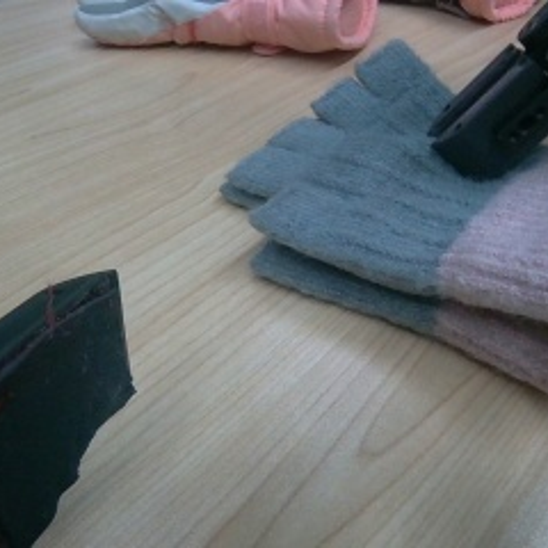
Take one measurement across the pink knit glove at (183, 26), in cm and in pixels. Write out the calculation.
Physical span ≈ 18.7 cm
Edges: (81, 26), (373, 26)
Span in the image = 373 - 81 = 292 px
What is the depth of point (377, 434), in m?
0.130
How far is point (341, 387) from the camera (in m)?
0.140
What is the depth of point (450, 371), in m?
0.143
